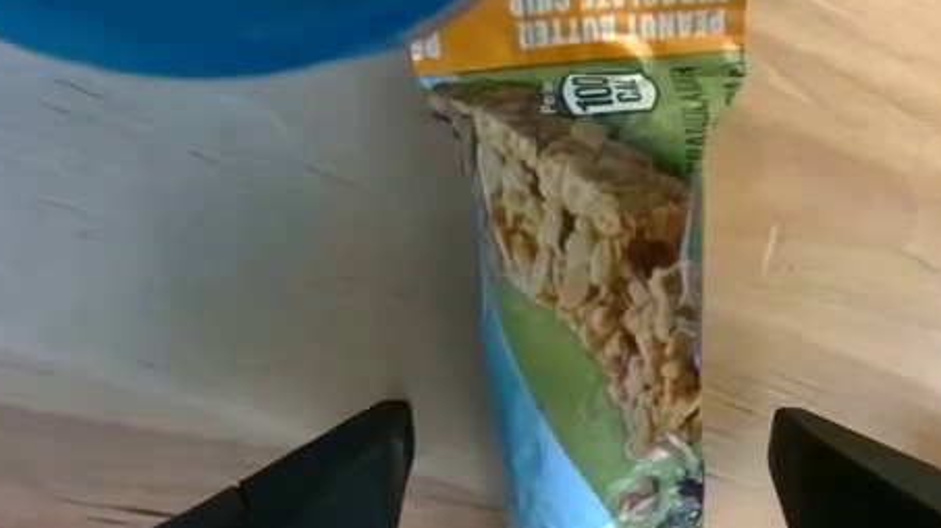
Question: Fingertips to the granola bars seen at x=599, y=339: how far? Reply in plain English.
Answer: 0.035 m away.

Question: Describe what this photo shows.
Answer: A wrapped snack bar lies on a light wooden surface, its packaging coloured orange, green and blue with a picture of a granola bar on it. Two black gripper fingers reach in from the bottom on either side of it. Part of a blue object shows at the top left.

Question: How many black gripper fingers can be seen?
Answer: Two

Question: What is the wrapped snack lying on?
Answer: A light wooden surface

